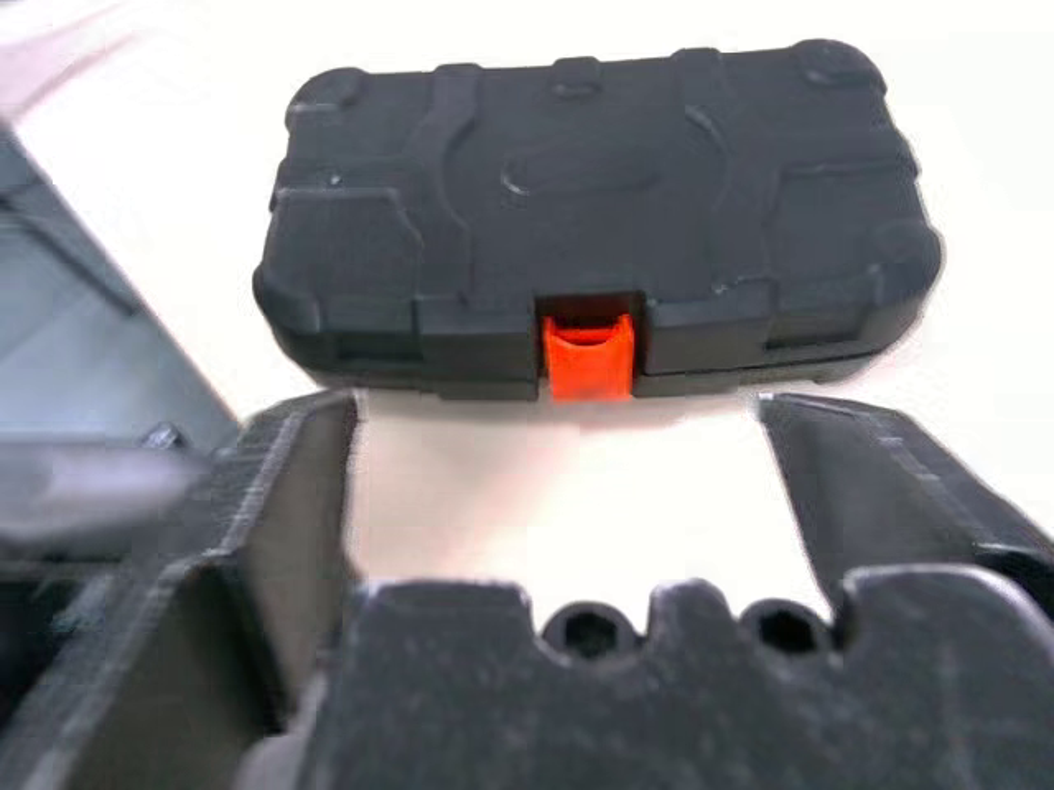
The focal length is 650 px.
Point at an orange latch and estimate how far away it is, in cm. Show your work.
Pixel: (587, 357)
Endpoints: (548, 360), (633, 356)
Size in the image = √((633 − 548)² + (360 − 356)²) = 85 px
Real size ≈ 2.7 cm
Depth = focal length × real size ÷ size in the image = 650 × 2.7 ÷ 85 = 20.6 cm
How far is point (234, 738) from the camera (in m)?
0.06
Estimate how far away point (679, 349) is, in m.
0.20
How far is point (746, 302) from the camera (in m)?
0.19
